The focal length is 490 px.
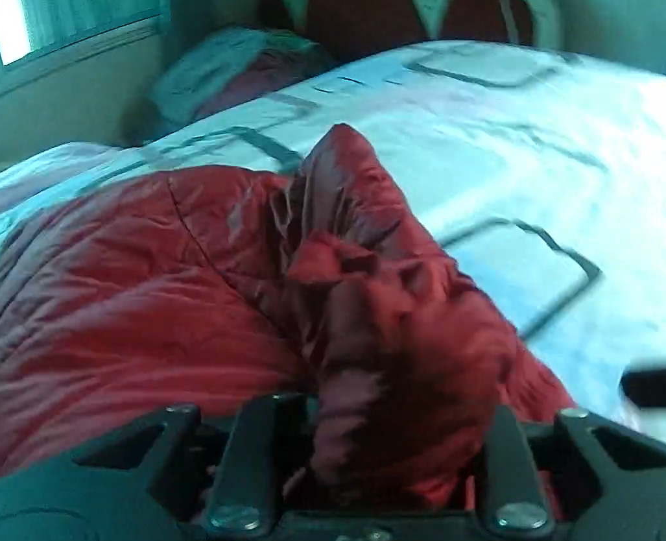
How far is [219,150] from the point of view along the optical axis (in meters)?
0.565

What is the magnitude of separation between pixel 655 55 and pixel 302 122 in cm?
78.2

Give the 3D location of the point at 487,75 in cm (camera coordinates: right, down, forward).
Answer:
(21.6, -27.9, 62.0)

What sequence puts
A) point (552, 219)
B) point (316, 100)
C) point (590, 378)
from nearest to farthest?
point (590, 378)
point (552, 219)
point (316, 100)

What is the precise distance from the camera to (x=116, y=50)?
5.068ft

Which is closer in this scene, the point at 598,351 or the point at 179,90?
the point at 598,351

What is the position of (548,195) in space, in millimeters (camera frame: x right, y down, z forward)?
(163, -57, 336)

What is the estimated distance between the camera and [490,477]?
0.226 ft

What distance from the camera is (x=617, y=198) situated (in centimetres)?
31.4

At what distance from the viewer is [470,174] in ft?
1.272

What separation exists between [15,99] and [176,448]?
183.6 centimetres

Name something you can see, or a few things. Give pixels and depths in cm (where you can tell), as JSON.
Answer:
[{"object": "red quilted puffer jacket", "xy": [133, 304]}, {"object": "pillow", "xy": [237, 71], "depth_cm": 135.3}]

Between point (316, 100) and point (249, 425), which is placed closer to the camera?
point (249, 425)

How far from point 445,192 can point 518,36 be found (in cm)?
85.6

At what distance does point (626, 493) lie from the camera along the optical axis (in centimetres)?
5.7

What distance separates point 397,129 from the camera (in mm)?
505

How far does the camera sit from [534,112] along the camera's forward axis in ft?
1.573

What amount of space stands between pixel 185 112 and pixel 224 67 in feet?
0.608
